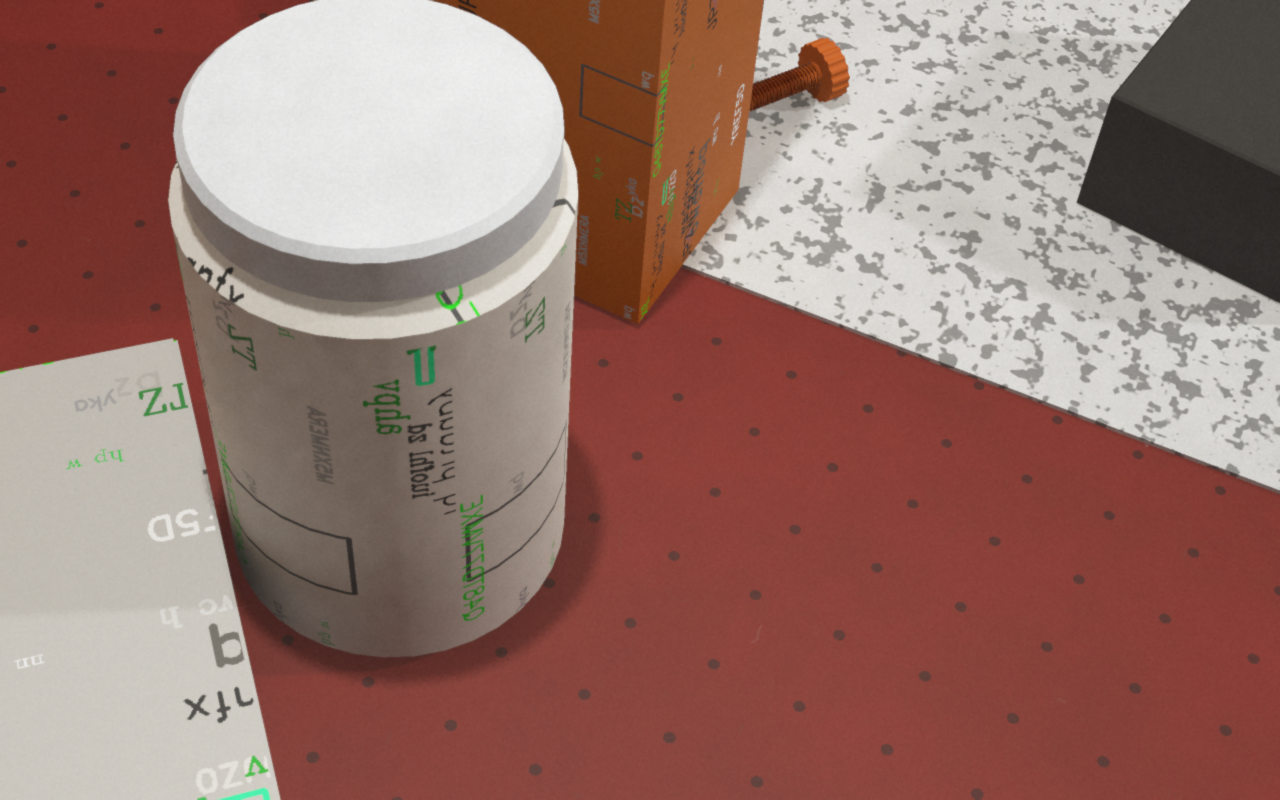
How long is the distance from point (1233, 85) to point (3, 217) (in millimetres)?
360

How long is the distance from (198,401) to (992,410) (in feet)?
0.718

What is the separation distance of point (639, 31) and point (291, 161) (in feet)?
0.392

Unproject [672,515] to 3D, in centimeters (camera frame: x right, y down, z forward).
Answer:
(0.9, 3.0, 50.1)

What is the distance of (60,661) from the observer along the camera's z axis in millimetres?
428

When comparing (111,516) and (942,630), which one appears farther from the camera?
(942,630)

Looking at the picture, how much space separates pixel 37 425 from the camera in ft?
1.538

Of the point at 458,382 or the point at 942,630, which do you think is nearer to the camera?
the point at 458,382

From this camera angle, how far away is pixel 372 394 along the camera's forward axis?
0.384 metres

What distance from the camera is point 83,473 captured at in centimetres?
46.1

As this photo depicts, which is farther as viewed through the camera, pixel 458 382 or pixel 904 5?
pixel 904 5

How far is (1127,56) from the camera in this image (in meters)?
0.625

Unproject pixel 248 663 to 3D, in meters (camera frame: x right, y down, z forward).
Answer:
(-0.089, 0.060, 0.432)

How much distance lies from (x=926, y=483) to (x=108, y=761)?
224mm

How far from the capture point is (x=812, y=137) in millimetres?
593

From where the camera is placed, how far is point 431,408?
0.390m

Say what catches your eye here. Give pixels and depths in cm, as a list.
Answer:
- bolt [809,75]: 59.2 cm

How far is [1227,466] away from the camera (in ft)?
1.707
